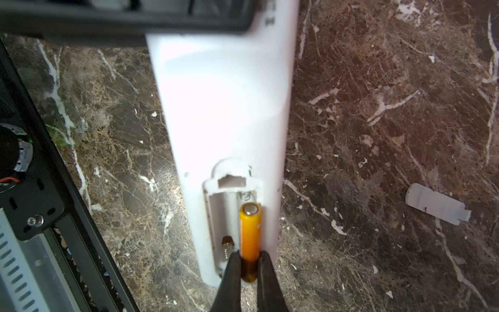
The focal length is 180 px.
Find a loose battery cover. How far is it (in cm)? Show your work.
Position in the image: (437, 204)
Edge pixels: (433, 216), (442, 194)
Span in pixels = √((442 − 433)² + (216 − 194)²) = 24 px
Real span ≈ 2.5 cm
Depth = focal length × real span ÷ span in pixels = 180 × 2.5 ÷ 24 = 18.8 cm
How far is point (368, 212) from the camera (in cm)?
20.2
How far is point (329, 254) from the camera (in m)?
0.201
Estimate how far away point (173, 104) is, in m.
0.062
